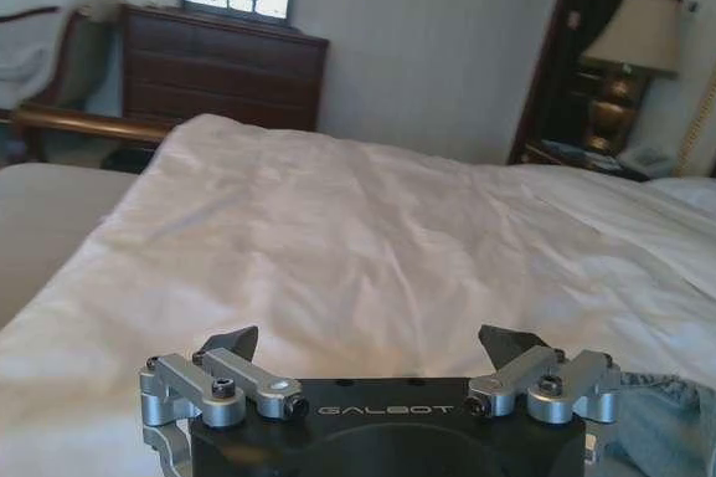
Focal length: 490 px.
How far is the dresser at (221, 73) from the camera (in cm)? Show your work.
True size ≈ 113.0 cm
Edge pixels: (123, 61), (320, 86)
Size in the image = sqrt((320 - 123)^2 + (86 - 61)^2) = 199 px
Depth = focal length * true size / size in the image = 490 * 113.0 / 199 = 278.2 cm
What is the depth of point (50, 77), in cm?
250.2
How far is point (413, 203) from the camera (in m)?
1.09
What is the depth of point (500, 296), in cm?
71.7
